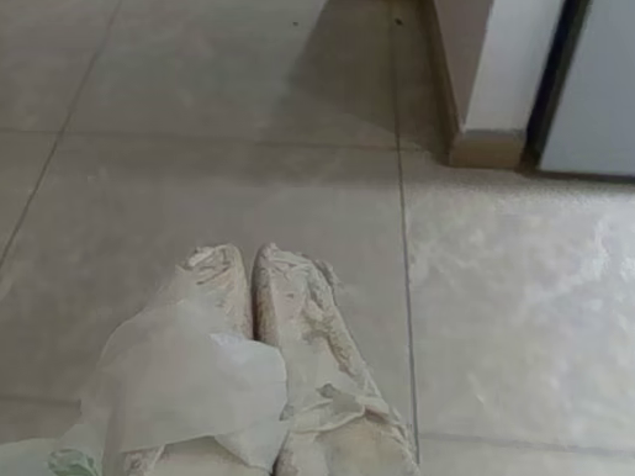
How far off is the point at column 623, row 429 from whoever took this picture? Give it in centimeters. 101 cm.
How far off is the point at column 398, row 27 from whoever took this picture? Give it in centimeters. 179 cm.
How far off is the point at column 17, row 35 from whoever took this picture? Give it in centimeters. 171 cm.
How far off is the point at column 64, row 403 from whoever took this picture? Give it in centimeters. 97 cm.
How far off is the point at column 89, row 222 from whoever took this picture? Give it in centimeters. 124 cm.
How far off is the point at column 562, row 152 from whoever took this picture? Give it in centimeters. 136 cm.
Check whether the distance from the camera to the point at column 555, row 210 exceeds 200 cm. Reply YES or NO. NO.
